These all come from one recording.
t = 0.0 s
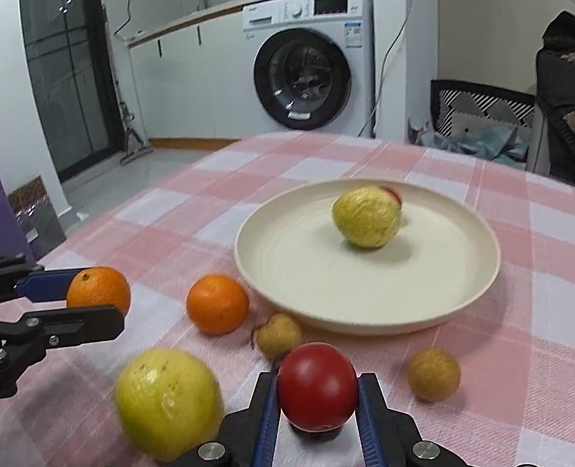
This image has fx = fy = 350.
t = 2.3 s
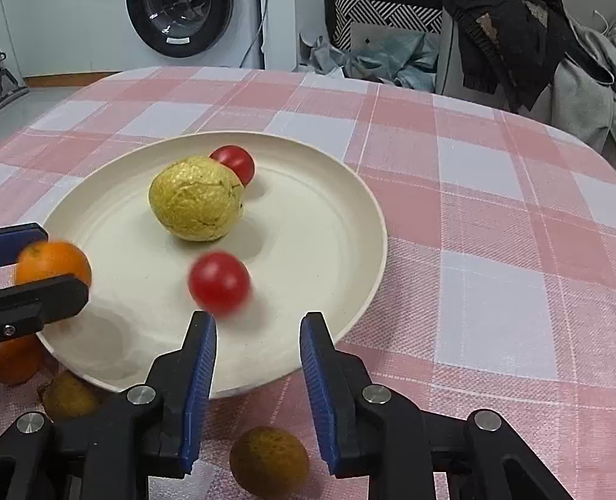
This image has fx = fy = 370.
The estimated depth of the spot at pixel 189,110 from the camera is 34.7cm.
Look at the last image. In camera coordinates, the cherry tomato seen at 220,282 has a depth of 15.6cm.
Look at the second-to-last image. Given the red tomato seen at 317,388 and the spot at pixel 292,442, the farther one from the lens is the spot at pixel 292,442.
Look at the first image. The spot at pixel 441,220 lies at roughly 28.9cm from the camera.
